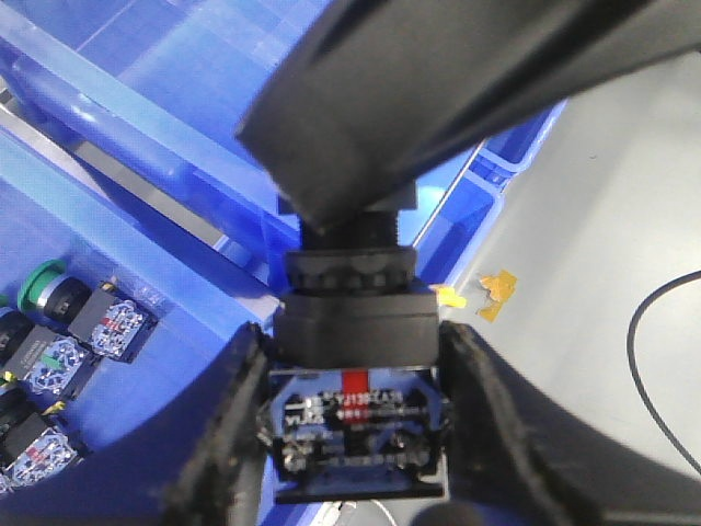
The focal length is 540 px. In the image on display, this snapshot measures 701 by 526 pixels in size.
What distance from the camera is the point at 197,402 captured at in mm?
87

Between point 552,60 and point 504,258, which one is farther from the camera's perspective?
point 504,258

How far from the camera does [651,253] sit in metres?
1.345

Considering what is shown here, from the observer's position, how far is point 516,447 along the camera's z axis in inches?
3.07

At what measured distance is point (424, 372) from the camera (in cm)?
10.9

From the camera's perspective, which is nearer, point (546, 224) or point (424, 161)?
point (424, 161)

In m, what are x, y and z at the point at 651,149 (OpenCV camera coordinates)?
(0.806, -0.239, 1.457)

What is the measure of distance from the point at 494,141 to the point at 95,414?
1002 mm

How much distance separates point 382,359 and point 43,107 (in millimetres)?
261

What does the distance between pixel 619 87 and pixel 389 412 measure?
1.676 metres

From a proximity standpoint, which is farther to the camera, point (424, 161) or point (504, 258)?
point (504, 258)

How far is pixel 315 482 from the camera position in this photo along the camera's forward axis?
0.110m

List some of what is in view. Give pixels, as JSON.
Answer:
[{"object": "black cable", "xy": [632, 349]}]

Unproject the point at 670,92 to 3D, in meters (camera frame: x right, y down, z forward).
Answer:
(0.902, -0.412, 1.529)

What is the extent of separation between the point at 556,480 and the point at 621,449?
13 mm

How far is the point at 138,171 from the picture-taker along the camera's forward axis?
0.272m

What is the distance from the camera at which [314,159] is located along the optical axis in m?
0.089

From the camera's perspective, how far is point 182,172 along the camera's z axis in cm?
26.3
